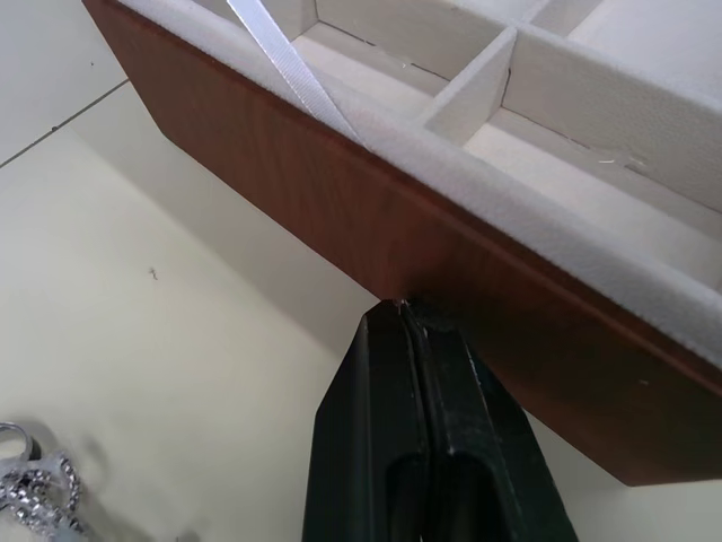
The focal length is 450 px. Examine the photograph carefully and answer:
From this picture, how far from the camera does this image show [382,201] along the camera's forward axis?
82 mm

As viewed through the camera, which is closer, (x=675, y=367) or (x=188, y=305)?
(x=675, y=367)

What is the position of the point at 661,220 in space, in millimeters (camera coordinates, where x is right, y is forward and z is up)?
(83, 122, 14)

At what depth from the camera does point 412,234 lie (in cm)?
8.2

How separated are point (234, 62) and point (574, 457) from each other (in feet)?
0.364

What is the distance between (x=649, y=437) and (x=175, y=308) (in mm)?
115

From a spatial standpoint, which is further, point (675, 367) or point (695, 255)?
point (695, 255)

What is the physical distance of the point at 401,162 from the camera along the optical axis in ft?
0.245

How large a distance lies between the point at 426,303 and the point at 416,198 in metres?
0.021

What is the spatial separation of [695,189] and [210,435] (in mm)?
144

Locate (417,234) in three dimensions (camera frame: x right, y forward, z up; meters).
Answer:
(0.010, 0.081, 0.006)

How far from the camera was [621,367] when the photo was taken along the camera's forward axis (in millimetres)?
68

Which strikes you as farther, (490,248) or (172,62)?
(172,62)

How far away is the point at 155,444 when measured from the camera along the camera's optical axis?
109mm

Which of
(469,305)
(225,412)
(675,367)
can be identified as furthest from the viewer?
(225,412)

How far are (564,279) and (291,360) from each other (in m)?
0.073

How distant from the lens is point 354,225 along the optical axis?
3.83 inches

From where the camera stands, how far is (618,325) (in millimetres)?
63

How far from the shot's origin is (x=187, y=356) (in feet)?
0.390

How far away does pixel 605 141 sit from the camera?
0.128 meters

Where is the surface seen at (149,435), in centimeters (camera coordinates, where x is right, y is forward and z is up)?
(-5.3, 11.0, -4.1)

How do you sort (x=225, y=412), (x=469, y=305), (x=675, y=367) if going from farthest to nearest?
1. (x=225, y=412)
2. (x=469, y=305)
3. (x=675, y=367)

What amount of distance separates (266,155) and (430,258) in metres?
0.048
